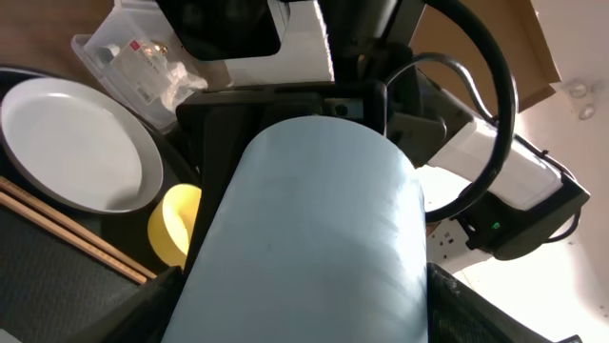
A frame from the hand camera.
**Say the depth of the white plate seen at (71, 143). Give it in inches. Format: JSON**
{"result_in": 14.3}

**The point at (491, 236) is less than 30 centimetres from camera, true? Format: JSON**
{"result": false}

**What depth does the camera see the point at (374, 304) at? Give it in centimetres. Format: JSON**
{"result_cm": 6.8}

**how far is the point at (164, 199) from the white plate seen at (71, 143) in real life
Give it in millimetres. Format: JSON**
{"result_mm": 123}

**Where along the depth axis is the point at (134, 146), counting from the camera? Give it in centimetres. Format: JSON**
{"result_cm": 44.8}

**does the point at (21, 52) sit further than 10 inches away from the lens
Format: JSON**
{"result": true}

